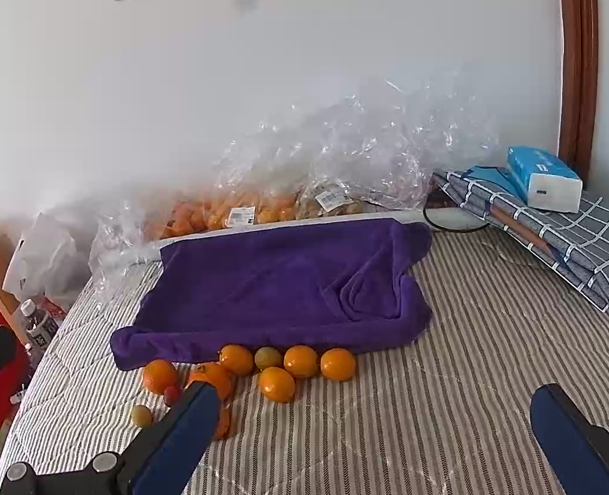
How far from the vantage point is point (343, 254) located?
493mm

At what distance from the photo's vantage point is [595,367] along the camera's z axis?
0.855 feet

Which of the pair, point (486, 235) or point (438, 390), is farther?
point (486, 235)

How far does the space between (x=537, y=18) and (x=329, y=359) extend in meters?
0.69

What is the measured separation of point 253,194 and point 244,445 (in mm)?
439

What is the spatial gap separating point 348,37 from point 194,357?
1.779 ft

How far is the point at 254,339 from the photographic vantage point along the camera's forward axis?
0.36 metres

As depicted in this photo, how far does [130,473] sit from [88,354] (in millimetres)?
474

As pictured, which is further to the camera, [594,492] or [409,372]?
[409,372]

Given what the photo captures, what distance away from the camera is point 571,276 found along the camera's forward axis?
13.72 inches

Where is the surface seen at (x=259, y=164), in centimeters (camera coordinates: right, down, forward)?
(-8.4, -14.8, 63.9)

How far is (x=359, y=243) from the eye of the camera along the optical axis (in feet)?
1.63

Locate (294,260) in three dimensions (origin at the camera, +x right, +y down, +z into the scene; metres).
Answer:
(-0.014, 0.017, 0.508)

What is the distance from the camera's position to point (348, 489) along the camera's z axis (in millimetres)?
238

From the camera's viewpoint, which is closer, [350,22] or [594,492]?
[594,492]

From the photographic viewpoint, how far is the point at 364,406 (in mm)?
303

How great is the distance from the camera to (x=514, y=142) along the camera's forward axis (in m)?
0.61
